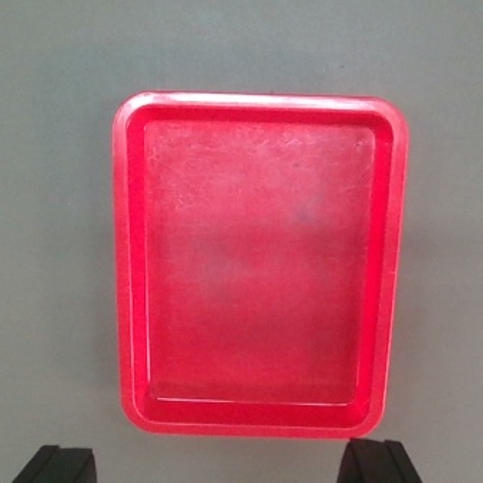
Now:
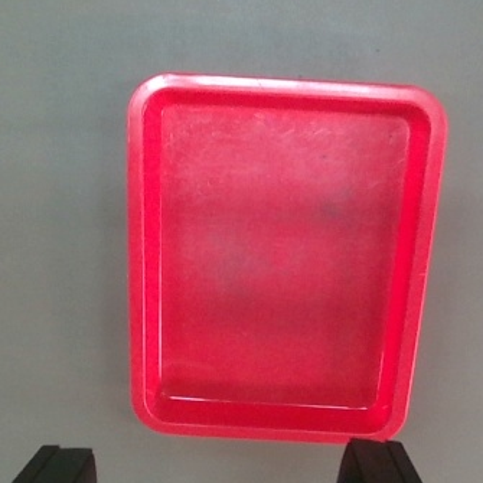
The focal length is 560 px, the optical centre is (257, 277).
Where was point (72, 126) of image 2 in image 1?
[62, 143]
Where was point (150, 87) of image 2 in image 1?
[133, 104]
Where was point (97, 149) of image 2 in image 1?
[85, 163]
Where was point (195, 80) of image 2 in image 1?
[174, 97]
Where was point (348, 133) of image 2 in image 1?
[318, 143]
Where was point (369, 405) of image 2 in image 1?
[349, 401]
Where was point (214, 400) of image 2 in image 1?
[200, 400]
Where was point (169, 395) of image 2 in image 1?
[158, 396]
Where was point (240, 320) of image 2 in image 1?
[223, 322]
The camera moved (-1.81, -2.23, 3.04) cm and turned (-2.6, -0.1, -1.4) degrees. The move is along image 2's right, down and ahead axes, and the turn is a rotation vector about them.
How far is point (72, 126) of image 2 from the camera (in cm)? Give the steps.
Match in image 1: (62, 143)
Lens distortion: small
Without the rotation = (62, 143) rotated by (2.6, 0.1, 1.4) degrees = (64, 111)
Parallax in y = 111 - 126 = -15 px
Pixels from centre = 111 - 277 = -166 px
Depth = (focal length * move down - pixels from centre * move ahead) / parallax = (560 * (-2.23) - (-166) * 3.04) / (-15) = (-1248.8 - (-504.64)) / (-15) = -744.16 / (-15) = 49.6 cm
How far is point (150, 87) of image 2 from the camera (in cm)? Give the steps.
Match in image 1: (133, 104)
Lens distortion: small
Without the rotation = (133, 104) rotated by (2.6, 0.1, 1.4) degrees = (137, 73)
Parallax in y = 73 - 87 = -14 px
Pixels from centre = 73 - 277 = -204 px
Depth = (focal length * move down - pixels from centre * move ahead) / parallax = (560 * (-2.23) - (-204) * 3.04) / (-14) = (-1248.8 - (-620.16)) / (-14) = -628.64 / (-14) = 44.9 cm
